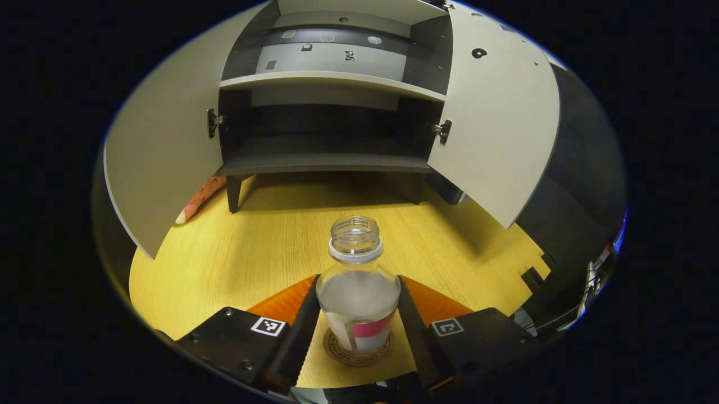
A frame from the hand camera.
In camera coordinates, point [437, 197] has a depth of 46 centimeters.
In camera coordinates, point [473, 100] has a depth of 21 centimeters.
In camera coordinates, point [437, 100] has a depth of 29 centimeters.
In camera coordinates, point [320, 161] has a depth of 31 centimeters.
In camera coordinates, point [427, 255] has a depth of 30 centimeters.
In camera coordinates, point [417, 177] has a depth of 40 centimeters.
